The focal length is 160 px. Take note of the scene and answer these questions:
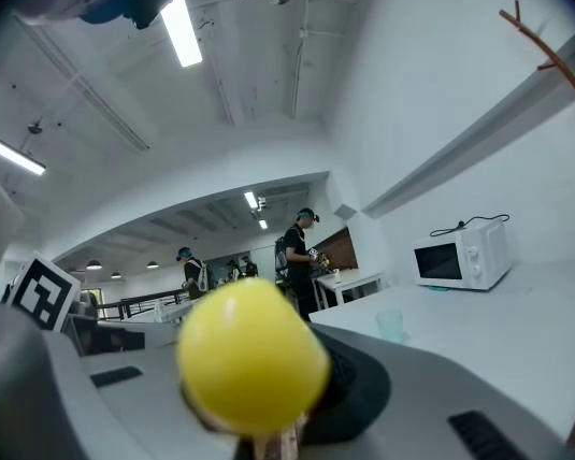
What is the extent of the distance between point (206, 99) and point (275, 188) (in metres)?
2.659

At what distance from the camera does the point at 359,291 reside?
2.051m

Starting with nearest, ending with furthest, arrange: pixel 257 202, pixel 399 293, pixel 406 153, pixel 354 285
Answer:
1. pixel 399 293
2. pixel 406 153
3. pixel 354 285
4. pixel 257 202

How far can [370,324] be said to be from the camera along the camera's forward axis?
535mm

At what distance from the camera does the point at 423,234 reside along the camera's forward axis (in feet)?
3.648

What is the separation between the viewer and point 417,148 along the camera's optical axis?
2.869 ft

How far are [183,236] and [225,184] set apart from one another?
4416mm

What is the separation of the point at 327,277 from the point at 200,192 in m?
1.952

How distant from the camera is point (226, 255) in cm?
526.9

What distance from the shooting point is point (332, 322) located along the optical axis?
25.76 inches

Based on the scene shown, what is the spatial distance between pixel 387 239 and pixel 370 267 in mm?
386

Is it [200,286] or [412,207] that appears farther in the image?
[200,286]

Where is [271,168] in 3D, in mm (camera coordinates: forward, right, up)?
(2009, -205, 792)

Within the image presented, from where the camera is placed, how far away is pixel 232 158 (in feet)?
6.588

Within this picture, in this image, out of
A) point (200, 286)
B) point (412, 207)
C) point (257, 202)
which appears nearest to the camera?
point (412, 207)

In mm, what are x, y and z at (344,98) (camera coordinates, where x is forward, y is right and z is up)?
(1502, 631, 1492)

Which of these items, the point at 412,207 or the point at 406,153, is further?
the point at 412,207

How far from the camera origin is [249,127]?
212.2 centimetres

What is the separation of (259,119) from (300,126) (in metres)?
0.611

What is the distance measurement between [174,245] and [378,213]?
5692mm

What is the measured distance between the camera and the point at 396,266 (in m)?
1.533

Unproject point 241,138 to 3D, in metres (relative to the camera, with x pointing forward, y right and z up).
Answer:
(2.077, -0.643, 1.291)

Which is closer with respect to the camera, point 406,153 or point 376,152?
point 406,153
